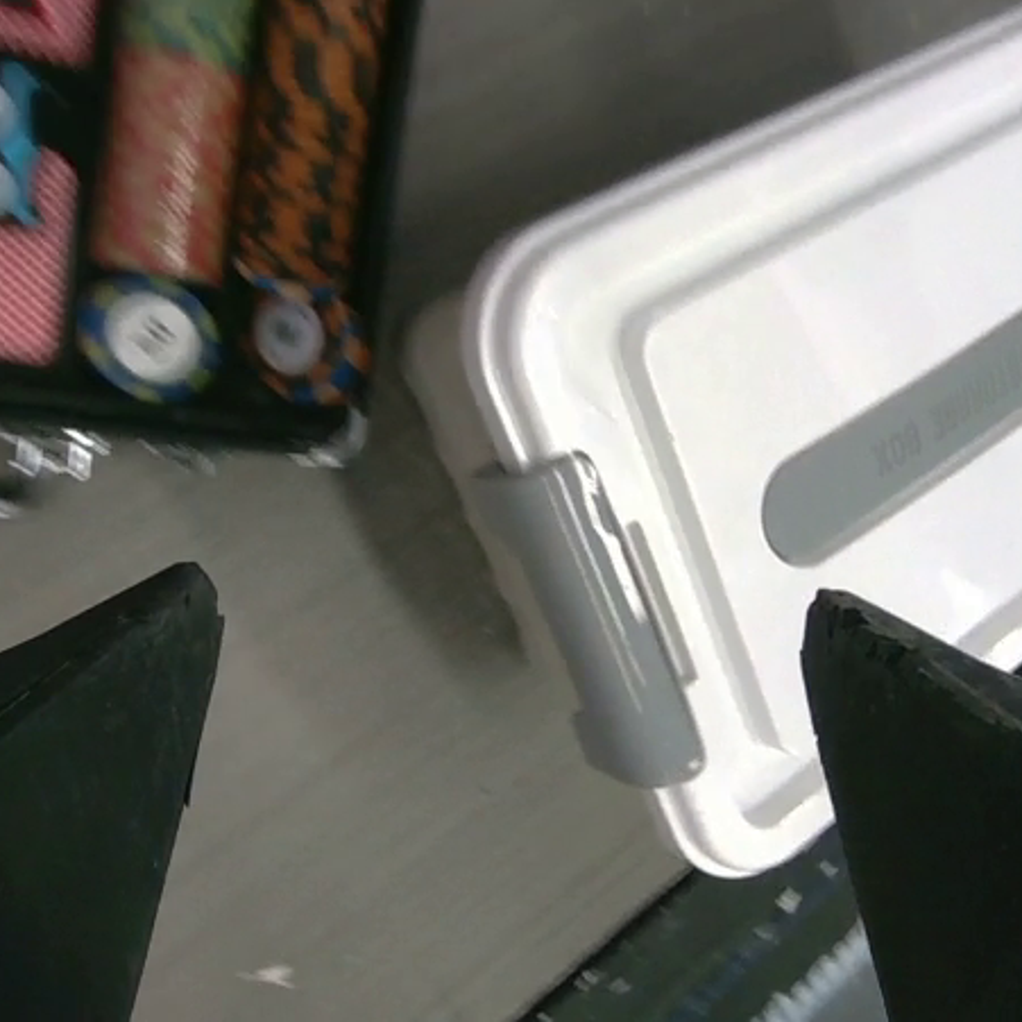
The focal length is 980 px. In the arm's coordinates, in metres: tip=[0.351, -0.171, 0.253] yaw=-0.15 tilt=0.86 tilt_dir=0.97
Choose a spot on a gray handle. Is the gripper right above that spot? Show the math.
Gray handle: pixel (547, 506)
Where the gripper would land: (216, 459)
Offset right in the image ≈ 0.059 m
Offset up in the image ≈ -0.002 m
Image right, in the arm's axes = (cos(yaw), sin(yaw)) = (cos(-0.15), sin(-0.15)) = (0.989, -0.149)
Image up, in the arm's axes = (-sin(yaw), cos(yaw)) = (0.149, 0.989)
Move = offset right × image right + offset up × image up = 0.059 × (0.989, -0.149) + (-0.002) × (0.149, 0.989) = (0.058, -0.011) m
Target = tip + move = (0.351, -0.171) + (0.058, -0.011) = (0.409, -0.182) m
Distance to move = √(0.058² + (-0.011)²) = 0.059 m
Lined up (within 0.02 m)? 0.059 ≥ 0.02, so no
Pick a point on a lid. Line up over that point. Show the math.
Lid: pixel (832, 354)
Where the gripper would land: (216, 459)
Offset right in the image ≈ 0.156 m
Offset up in the image ≈ 0.040 m
Image right, in the arm's axes = (cos(yaw), sin(yaw)) = (cos(-0.15), sin(-0.15)) = (0.989, -0.149)
Image up, in the arm's axes = (-sin(yaw), cos(yaw)) = (0.149, 0.989)
Move = offset right × image right + offset up × image up = 0.156 × (0.989, -0.149) + 0.040 × (0.149, 0.989) = (0.160, 0.016) m
Target = tip + move = (0.351, -0.171) + (0.160, 0.016) = (0.511, -0.155) m
Distance to move = √(0.160² + 0.016²) = 0.161 m
Lined up already (within 0.02 m)? 0.161 ≥ 0.02, so no
